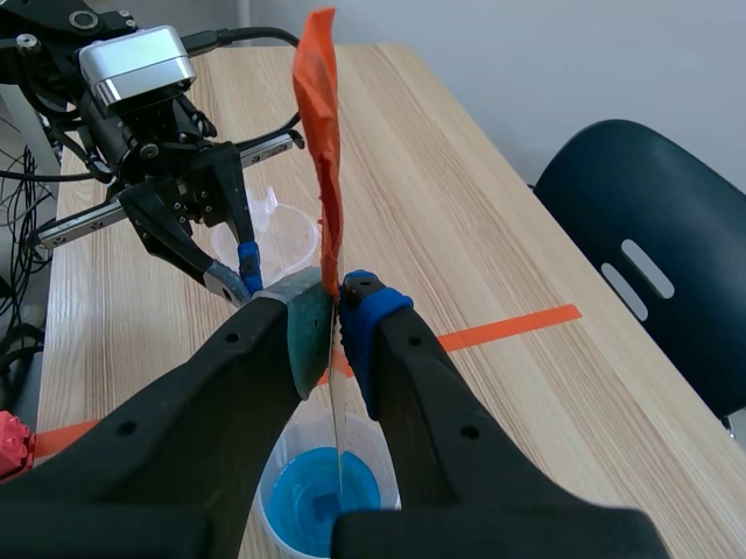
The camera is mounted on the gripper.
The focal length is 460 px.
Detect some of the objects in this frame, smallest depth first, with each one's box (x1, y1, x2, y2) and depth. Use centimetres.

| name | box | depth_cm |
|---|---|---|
| red plastic object | [0, 411, 36, 482] | 33.7 |
| clear plastic cup | [255, 402, 399, 559] | 33.9 |
| dark blue chair | [534, 120, 746, 419] | 64.2 |

